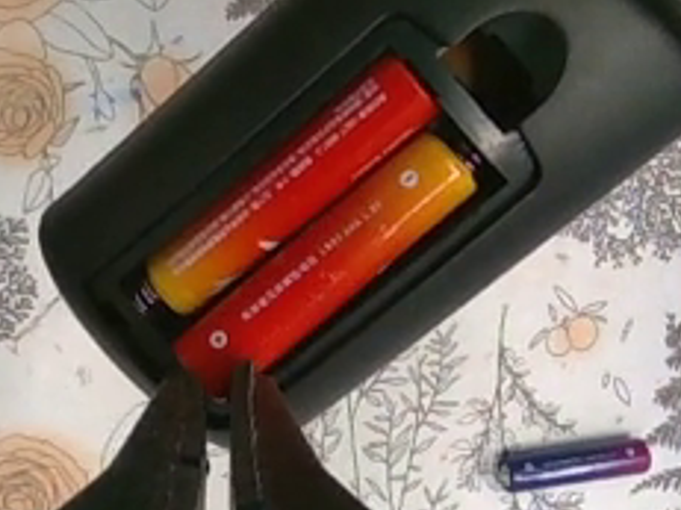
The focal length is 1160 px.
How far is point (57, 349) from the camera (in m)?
0.304
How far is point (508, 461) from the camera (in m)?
0.328
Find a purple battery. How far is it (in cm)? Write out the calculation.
Pixel: (535, 470)
Edges: (503, 472), (649, 457)
Size in pixels = √((649 - 503)² + (472 - 457)²) = 147 px
Real size ≈ 4.3 cm
Depth = focal length · real size / size in pixels = 1160 · 4.3 / 147 = 33.9 cm
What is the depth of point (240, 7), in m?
0.304
